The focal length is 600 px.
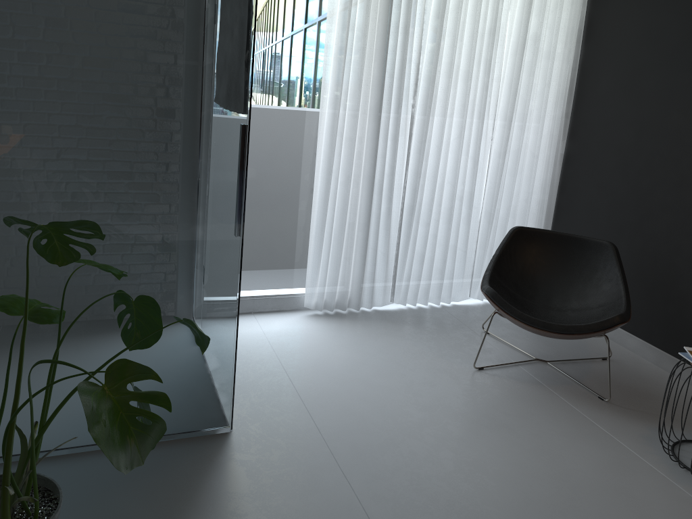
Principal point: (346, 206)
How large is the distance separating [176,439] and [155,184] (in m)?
1.05

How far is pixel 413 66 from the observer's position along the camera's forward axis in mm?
3650

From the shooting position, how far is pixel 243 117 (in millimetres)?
2206

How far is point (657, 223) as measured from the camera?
3501 millimetres

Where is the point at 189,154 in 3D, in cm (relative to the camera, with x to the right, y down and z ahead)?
(-57, -19, 217)

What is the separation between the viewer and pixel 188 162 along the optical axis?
2.17 metres

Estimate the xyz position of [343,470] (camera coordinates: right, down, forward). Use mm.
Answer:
(-9, 1022, 2307)

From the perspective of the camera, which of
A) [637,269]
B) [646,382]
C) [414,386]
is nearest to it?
[414,386]

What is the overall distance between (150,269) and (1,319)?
1.68ft

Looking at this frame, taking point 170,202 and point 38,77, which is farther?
point 170,202

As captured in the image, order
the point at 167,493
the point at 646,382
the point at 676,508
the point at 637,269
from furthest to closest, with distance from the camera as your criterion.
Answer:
1. the point at 637,269
2. the point at 646,382
3. the point at 676,508
4. the point at 167,493

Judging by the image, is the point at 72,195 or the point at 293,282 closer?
the point at 72,195

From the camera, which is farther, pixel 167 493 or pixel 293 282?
pixel 293 282

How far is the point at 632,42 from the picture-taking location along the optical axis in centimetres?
367

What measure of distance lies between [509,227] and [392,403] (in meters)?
1.84

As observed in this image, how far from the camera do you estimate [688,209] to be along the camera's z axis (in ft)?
10.9

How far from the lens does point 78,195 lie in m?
2.06

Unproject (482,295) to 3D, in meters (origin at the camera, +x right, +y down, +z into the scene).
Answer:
(0.97, 0.63, 4.23)

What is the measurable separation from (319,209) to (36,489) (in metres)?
2.31

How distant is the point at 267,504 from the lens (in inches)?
82.3

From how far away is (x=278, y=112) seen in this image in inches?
139

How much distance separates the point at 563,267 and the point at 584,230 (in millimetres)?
603

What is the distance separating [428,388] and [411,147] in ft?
5.00
